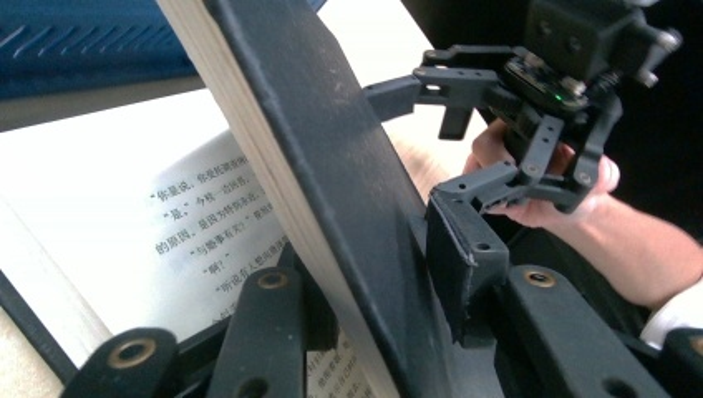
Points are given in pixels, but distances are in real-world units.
Prompt: For the log: distance between the spot at (174, 92) and the spot at (420, 130)?
Response: 22.2 cm

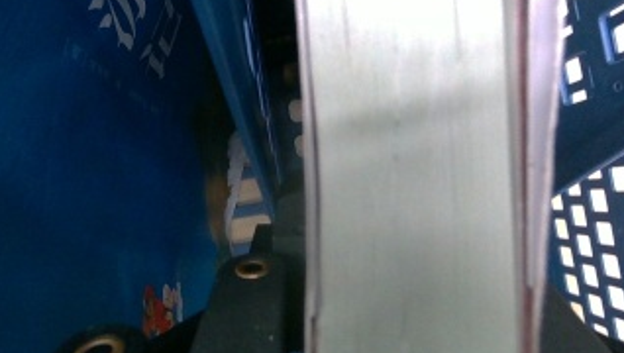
Prompt: For the log: distance between the spot at (603, 106) and the spot at (562, 244)?
Response: 18.7 cm

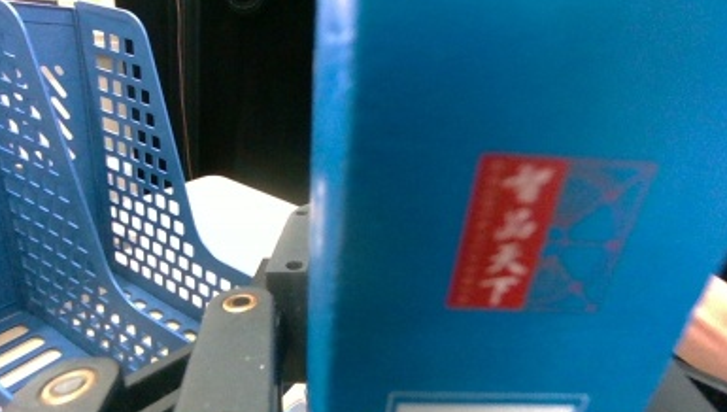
Prompt: For the log: distance between the spot at (214, 178) and the spot at (34, 263)?
Response: 38.2 cm

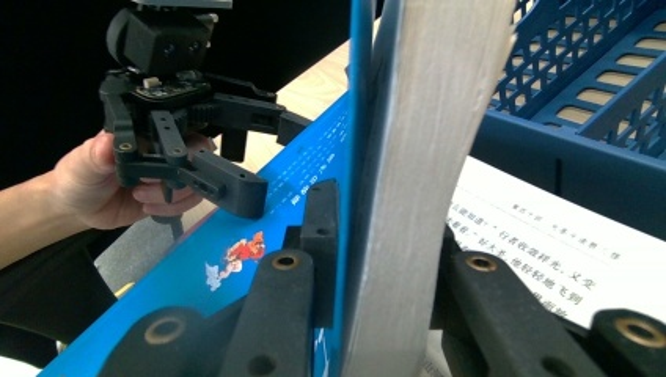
Prompt: For the log: distance between the spot at (233, 198) and the spot at (435, 234)?
Response: 12.7 cm

